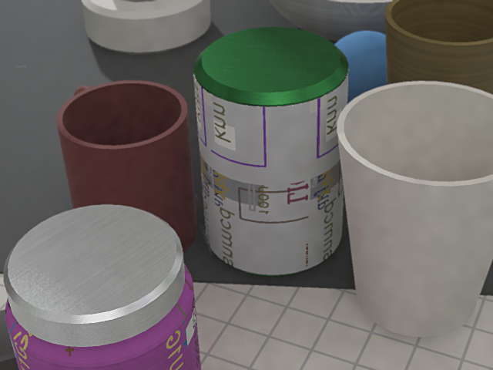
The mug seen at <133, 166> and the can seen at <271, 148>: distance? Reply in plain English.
Estimated: 0.070m.

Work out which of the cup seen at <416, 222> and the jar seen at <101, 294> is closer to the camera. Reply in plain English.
I'd say the jar.

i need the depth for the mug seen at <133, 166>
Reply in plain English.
About 0.420m.

